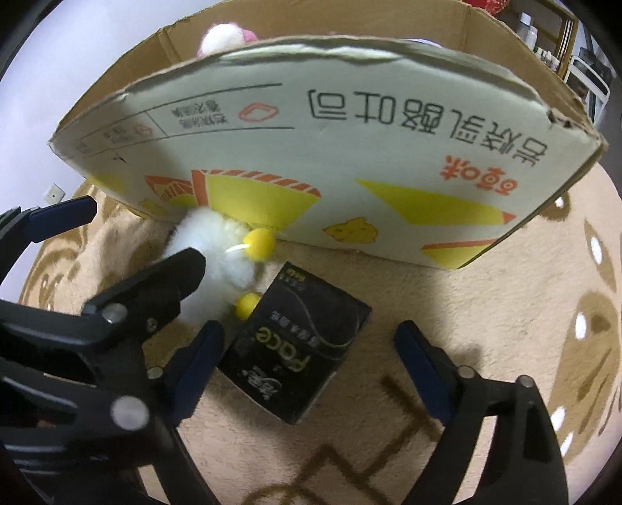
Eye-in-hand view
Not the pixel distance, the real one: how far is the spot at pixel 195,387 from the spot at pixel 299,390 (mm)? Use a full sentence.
distance from the spot at pixel 195,387 to the spot at pixel 299,390 is roughly 42 mm

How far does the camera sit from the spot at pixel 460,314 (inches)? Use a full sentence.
In camera coordinates, the spot at pixel 460,314 has a depth of 4.3 in.

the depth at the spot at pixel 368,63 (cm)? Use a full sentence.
The estimated depth of the spot at pixel 368,63 from the camera is 2.9 cm.

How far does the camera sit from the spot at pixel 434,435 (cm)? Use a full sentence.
From the lens, the spot at pixel 434,435 is about 8.8 cm away.

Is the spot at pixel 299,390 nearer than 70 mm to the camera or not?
No

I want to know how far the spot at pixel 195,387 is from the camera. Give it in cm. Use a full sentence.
From the viewpoint of this photo, the spot at pixel 195,387 is 6.8 cm away.

